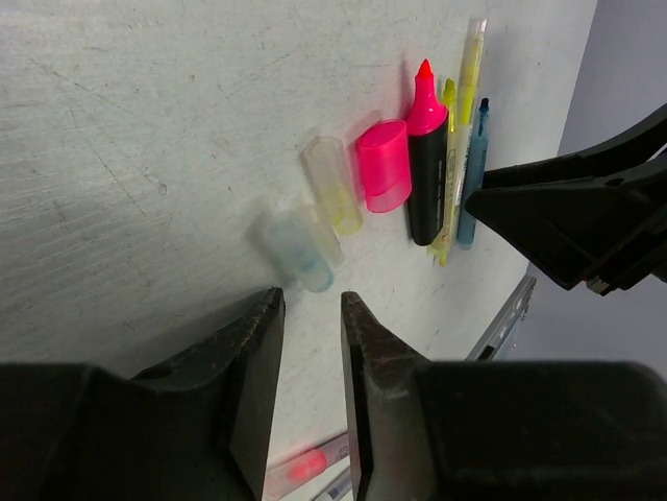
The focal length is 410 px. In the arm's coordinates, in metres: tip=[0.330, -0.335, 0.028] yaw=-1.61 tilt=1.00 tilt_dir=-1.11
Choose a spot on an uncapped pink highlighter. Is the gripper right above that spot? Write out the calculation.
Uncapped pink highlighter: pixel (424, 157)
Spot straight below the gripper: (285, 289)
Error right in the picture ≈ 0.080 m
Error up in the picture ≈ 0.037 m
Picture right, in the arm's axes = (cos(yaw), sin(yaw)) = (cos(-1.61), sin(-1.61)) = (-0.039, -0.999)
Picture up, in the arm's axes = (-sin(yaw), cos(yaw)) = (0.999, -0.039)
Move = error right × picture right + error up × picture up = 0.080 × (-0.039, -0.999) + 0.037 × (0.999, -0.039) = (0.034, -0.081) m
Goal = tip + move = (0.330, -0.335) + (0.034, -0.081) = (0.364, -0.416) m
Distance to move = √(0.034² + (-0.081)²) = 0.088 m
Lined up (within 0.02 m)? 0.088 ≥ 0.02, so no
